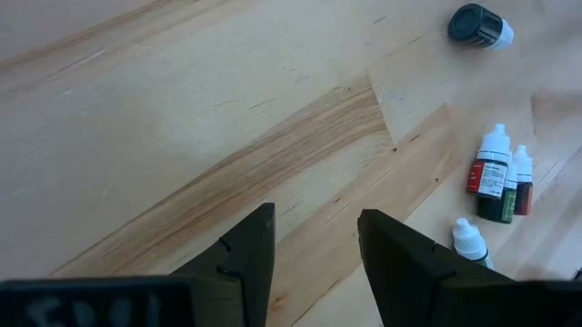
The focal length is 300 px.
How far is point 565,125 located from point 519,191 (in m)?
0.113

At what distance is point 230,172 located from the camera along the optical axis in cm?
11.4

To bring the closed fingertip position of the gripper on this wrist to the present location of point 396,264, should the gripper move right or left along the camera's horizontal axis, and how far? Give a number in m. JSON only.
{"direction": "right", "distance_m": 0.017}

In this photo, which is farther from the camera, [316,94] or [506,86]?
[506,86]

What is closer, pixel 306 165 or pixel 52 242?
pixel 52 242

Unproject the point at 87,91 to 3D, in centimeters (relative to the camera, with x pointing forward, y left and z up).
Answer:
(8.8, 6.2, 2.3)

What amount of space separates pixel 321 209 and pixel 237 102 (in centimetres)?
6.2

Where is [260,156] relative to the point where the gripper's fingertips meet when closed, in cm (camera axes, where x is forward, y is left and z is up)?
(0.9, 2.3, 2.3)

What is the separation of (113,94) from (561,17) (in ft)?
1.018

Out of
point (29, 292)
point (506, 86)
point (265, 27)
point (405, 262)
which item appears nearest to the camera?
point (29, 292)

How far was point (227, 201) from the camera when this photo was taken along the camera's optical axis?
0.115 metres

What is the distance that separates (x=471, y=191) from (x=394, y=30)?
114 millimetres

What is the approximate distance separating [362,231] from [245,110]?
0.062 metres

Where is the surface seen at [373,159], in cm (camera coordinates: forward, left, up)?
(14.9, -4.0, 0.4)

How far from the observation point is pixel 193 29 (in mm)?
100

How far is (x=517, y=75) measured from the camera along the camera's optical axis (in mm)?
207

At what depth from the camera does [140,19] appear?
3.64 inches

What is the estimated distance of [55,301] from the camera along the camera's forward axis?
3.5 cm

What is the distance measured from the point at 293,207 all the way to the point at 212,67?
0.215ft

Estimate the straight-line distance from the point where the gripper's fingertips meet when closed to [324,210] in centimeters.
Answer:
2.9

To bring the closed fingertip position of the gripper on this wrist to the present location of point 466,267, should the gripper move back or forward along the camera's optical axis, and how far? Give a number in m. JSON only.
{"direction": "back", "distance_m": 0.046}

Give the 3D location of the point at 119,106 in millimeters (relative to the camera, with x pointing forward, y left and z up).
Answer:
(93, 55, 19)

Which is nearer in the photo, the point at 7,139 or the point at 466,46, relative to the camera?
the point at 7,139

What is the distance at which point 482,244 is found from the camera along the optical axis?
181mm

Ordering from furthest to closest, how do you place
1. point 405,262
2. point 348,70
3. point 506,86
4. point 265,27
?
point 506,86 → point 348,70 → point 265,27 → point 405,262

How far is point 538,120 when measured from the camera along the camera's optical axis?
23.0cm

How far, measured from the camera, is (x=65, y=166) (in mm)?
88
